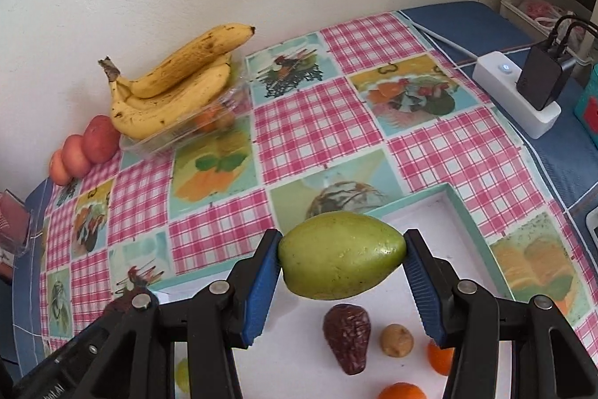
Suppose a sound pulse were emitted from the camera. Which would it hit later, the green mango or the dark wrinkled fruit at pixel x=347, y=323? the dark wrinkled fruit
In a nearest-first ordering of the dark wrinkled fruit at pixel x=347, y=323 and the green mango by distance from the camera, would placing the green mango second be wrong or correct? wrong
